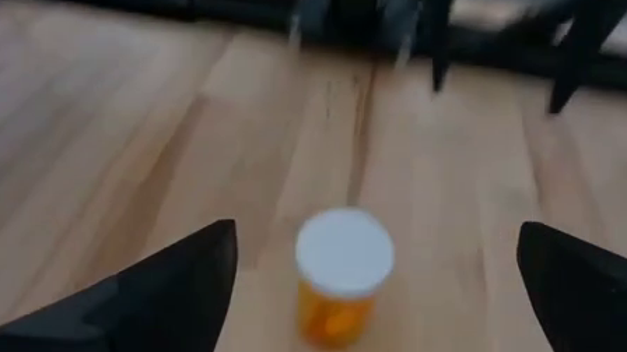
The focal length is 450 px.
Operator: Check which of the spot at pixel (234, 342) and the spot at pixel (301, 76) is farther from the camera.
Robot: Looks like the spot at pixel (301, 76).
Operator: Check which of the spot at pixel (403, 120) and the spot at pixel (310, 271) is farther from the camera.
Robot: Looks like the spot at pixel (403, 120).
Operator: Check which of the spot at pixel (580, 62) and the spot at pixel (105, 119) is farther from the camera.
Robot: Looks like the spot at pixel (105, 119).
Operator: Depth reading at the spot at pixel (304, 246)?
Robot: Roughly 204 mm from the viewpoint.
